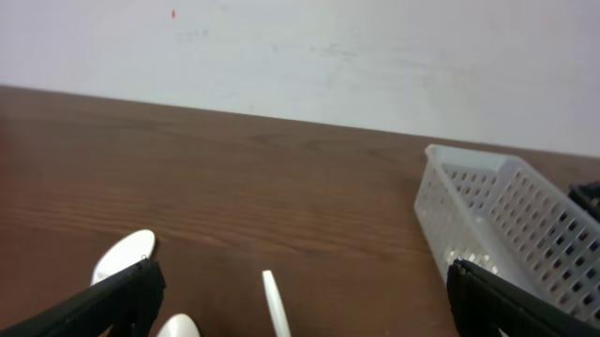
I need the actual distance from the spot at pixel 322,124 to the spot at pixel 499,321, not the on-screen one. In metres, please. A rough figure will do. around 0.56 metres
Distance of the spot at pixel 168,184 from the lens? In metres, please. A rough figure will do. around 0.39 metres
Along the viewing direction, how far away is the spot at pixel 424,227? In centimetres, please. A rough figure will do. around 37 centimetres
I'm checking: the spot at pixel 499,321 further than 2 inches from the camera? yep
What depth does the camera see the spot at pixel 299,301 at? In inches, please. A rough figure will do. around 11 inches
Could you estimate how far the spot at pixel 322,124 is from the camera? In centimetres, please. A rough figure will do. around 62 centimetres
